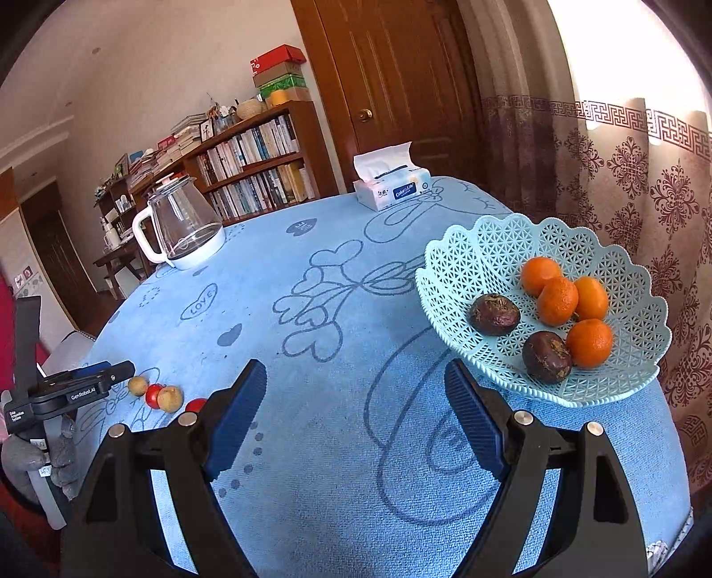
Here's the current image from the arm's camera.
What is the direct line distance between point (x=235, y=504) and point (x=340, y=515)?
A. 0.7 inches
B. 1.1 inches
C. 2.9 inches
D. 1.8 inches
C. 2.9 inches
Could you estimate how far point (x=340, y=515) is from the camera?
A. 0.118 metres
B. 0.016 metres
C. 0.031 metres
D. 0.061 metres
A. 0.118 metres
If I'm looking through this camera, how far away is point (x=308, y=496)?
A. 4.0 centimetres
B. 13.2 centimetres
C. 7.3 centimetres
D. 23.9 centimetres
B. 13.2 centimetres
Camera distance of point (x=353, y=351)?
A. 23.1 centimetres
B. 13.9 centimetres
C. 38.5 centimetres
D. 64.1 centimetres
A. 23.1 centimetres
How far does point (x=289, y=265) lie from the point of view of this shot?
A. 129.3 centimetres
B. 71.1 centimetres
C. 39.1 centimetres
C. 39.1 centimetres
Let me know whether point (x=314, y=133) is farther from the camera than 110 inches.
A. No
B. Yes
A. No
